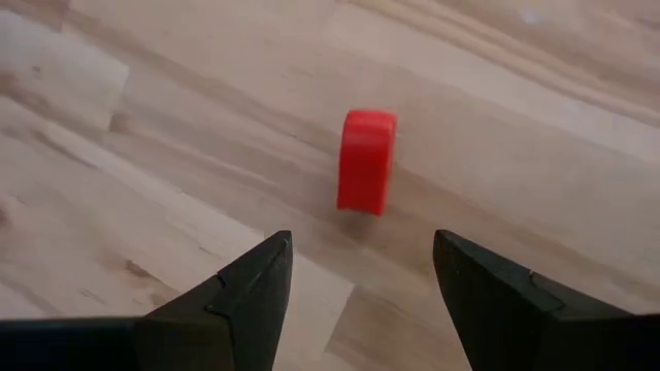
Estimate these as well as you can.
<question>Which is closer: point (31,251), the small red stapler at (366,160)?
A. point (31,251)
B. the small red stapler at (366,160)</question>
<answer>B.</answer>
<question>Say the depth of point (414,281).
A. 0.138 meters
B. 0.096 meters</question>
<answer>A.</answer>
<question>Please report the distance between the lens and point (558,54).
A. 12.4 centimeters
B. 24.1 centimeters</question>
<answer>A.</answer>
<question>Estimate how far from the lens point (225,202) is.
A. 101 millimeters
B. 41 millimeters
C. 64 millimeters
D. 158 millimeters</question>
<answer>D.</answer>
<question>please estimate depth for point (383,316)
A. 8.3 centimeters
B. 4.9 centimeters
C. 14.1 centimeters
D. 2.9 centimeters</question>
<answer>C.</answer>
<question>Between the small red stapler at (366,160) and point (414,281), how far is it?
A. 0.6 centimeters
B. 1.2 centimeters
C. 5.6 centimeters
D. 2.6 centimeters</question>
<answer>C.</answer>
